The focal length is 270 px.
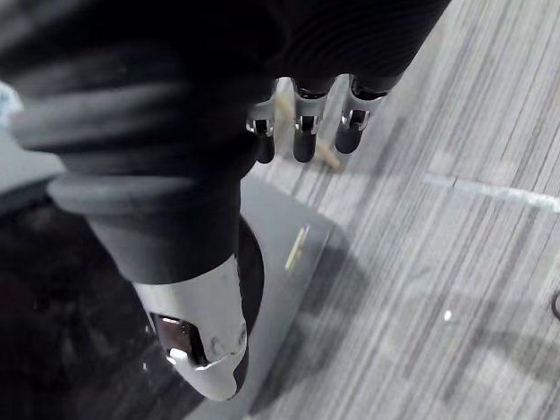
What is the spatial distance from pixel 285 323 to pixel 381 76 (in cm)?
63.2

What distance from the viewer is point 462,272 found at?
1.681ft

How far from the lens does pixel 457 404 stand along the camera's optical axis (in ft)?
1.489

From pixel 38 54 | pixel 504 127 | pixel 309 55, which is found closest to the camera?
pixel 38 54

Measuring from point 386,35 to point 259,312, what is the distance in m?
0.536

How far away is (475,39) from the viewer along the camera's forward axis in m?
0.637

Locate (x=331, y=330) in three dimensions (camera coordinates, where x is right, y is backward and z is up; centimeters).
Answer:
(11.9, -61.3, -27.8)

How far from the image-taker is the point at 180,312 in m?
0.062

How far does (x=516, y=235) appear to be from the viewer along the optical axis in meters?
0.484

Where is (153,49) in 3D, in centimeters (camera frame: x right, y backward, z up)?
(-1.9, -4.0, 2.4)

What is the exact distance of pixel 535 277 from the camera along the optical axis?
1.484 ft

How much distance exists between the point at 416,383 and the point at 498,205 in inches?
14.50

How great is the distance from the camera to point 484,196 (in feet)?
1.741

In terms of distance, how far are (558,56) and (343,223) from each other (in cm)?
53.6

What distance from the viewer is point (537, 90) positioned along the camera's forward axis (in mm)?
535

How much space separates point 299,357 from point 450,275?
0.382 m

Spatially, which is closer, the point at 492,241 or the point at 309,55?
the point at 309,55

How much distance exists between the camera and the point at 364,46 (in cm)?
7.1

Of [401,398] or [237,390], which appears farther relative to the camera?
[401,398]

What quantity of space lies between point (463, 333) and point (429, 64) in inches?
24.32

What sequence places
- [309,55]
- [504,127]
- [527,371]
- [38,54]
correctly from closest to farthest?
1. [38,54]
2. [309,55]
3. [527,371]
4. [504,127]

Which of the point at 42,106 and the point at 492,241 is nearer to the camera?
the point at 42,106

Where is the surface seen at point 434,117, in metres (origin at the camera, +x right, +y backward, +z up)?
(0.356, -0.636, 0.213)
